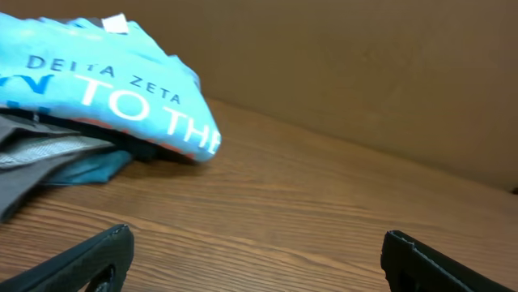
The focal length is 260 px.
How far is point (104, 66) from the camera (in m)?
0.272
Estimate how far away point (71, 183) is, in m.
0.279
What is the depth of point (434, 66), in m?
0.566
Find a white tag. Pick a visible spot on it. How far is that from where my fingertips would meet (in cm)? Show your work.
Where the fingertips would meet: pixel (257, 239), depth: about 9.5 cm
White tag: pixel (114, 23), depth: about 33.0 cm
Forward = object depth - fingertip depth = 33.0 - 9.5 = 23.5 cm
Right of the fingertips: about -18.3 cm
Down from the fingertips: about -18.9 cm
Distance = sqrt(forward^2 + right^2 + down^2) = sqrt(23.5^2 + (-18.3)^2 + (-18.9)^2) = 35.3 cm
